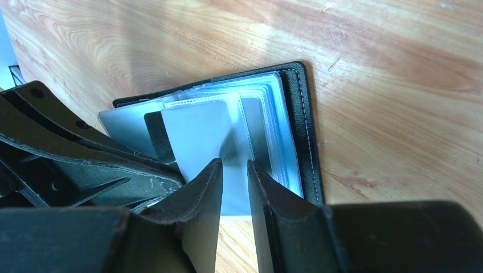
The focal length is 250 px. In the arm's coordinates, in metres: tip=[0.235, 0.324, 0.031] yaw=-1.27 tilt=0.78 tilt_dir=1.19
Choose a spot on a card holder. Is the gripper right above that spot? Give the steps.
Card holder: at (292, 71)
Spot straight below the gripper: (236, 160)
Offset right in the image ~ 0.029 m
Offset up in the image ~ 0.056 m
Image right, in the arm's axes = (cos(yaw), sin(yaw)) = (cos(-1.27), sin(-1.27)) = (0.296, -0.955)
Image up, in the arm's axes = (-sin(yaw), cos(yaw)) = (0.955, 0.296)
Move = offset right * image right + offset up * image up = 0.029 * (0.296, -0.955) + 0.056 * (0.955, 0.296) = (0.062, -0.011) m
Goal = tip + move = (0.235, 0.324) + (0.062, -0.011) = (0.297, 0.313) m
Distance to move = sqrt(0.062**2 + (-0.011)**2) = 0.063 m
Lined up (within 0.02 m)? 0.063 >= 0.02, so no
